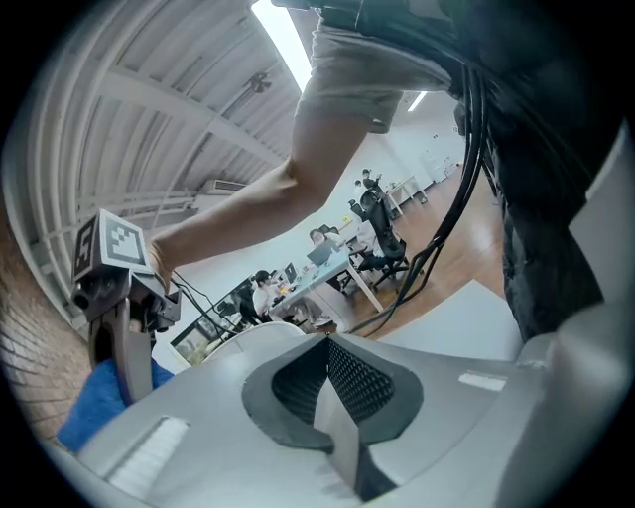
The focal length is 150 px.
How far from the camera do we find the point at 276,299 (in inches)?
68.42

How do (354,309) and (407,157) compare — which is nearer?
(354,309)

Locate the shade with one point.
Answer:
(261, 337)

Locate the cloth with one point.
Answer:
(93, 403)

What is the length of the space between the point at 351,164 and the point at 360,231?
3074mm

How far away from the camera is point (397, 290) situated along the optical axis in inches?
64.54

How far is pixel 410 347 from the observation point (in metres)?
0.346

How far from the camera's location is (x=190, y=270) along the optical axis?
3.162m

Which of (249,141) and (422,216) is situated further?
(422,216)

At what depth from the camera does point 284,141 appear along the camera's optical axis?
2.503 m

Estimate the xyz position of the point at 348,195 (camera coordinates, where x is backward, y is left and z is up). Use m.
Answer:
(-4.042, -0.765, 1.694)

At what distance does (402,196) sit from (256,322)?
15.843 ft

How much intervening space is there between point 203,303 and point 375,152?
6.216m

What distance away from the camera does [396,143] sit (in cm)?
354.0

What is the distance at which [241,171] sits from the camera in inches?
97.36

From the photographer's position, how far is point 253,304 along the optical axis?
205.2cm

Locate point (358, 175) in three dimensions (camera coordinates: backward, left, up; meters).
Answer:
(-3.938, -1.060, 2.318)

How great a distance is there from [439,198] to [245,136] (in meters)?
4.034

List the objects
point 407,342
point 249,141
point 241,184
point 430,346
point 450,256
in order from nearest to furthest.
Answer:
point 430,346 < point 407,342 < point 450,256 < point 249,141 < point 241,184
